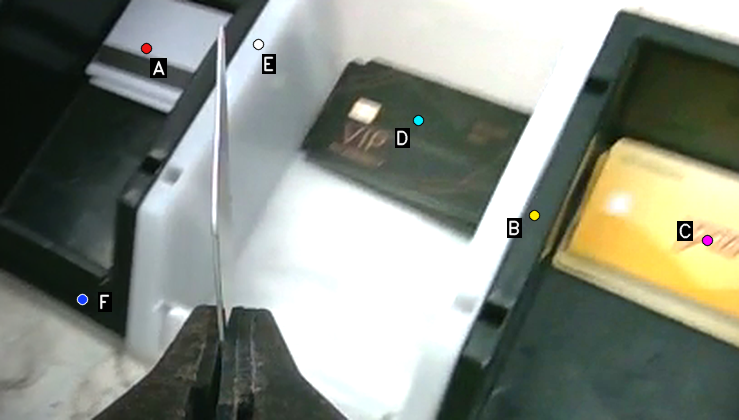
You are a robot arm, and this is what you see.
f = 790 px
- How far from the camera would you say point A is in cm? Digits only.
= 39.0
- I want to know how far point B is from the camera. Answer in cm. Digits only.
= 26.0
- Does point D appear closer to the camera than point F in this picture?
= no
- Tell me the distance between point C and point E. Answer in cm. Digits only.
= 18.7
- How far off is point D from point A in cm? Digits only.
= 14.5
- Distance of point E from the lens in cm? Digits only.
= 29.9
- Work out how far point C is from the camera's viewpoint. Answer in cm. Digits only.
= 31.8
